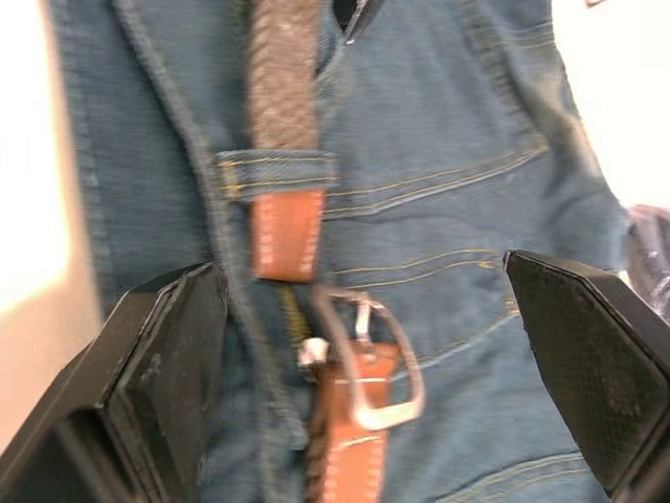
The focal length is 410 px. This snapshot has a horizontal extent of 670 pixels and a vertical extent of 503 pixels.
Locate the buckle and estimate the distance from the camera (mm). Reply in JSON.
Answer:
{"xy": [366, 363], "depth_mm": 118}

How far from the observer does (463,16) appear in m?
0.284

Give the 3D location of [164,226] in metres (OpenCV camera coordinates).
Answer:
(-0.047, -0.006, 0.113)

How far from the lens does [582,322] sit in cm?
7.3

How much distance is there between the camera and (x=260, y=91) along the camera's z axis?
0.128 meters

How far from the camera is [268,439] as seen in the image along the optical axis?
10.7 centimetres

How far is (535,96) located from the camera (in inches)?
11.20

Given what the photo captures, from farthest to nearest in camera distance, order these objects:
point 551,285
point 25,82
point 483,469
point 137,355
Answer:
1. point 483,469
2. point 25,82
3. point 551,285
4. point 137,355

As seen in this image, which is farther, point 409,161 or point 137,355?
point 409,161

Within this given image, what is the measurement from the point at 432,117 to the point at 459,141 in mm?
23

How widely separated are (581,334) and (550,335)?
1.1cm

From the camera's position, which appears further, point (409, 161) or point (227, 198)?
point (409, 161)

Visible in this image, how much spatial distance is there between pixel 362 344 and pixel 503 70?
9.99 inches

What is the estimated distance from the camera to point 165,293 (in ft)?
0.241

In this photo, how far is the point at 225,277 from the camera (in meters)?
0.102

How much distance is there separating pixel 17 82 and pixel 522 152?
0.269m

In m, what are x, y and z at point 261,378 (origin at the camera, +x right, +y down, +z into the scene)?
(-0.020, 0.035, 0.110)

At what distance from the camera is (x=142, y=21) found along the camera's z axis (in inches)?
4.82
